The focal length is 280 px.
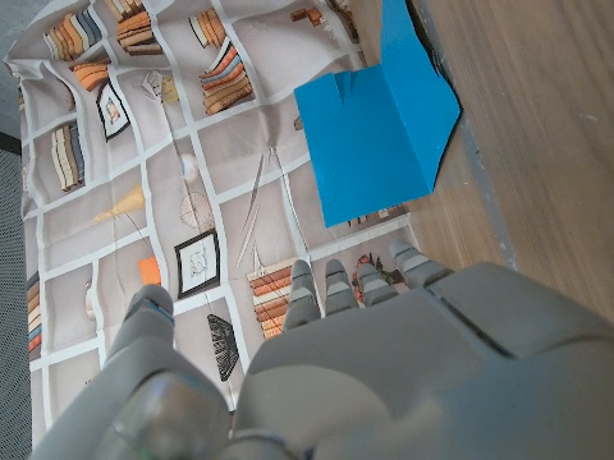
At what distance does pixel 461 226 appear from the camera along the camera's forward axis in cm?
30.1

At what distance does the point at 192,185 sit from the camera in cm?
57.5

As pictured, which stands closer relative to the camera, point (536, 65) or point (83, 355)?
point (536, 65)

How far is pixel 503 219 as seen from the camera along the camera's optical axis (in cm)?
22.1

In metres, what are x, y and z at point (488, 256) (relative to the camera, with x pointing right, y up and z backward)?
(0.160, -0.022, -0.259)

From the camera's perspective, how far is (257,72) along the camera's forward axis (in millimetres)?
607

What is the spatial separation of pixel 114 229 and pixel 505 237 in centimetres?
68.4

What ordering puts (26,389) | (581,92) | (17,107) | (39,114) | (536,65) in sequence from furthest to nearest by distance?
(17,107)
(26,389)
(39,114)
(536,65)
(581,92)

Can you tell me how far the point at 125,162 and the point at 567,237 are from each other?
733 mm

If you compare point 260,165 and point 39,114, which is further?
point 39,114

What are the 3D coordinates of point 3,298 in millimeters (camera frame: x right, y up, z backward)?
(-1225, -254, -1086)

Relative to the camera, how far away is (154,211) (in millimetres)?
581

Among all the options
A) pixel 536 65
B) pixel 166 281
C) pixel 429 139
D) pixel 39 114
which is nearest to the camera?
pixel 536 65

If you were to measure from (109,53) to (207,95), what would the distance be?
1.123 ft

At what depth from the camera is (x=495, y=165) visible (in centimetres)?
21.4

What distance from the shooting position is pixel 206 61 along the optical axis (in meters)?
0.64

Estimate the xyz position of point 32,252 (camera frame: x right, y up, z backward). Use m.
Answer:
(-0.649, -0.049, -0.642)

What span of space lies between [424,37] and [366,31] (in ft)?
0.81

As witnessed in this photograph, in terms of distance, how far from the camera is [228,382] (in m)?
0.50

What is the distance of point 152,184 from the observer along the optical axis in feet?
1.94

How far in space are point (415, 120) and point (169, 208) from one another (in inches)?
18.83

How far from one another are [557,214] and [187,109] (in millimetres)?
621
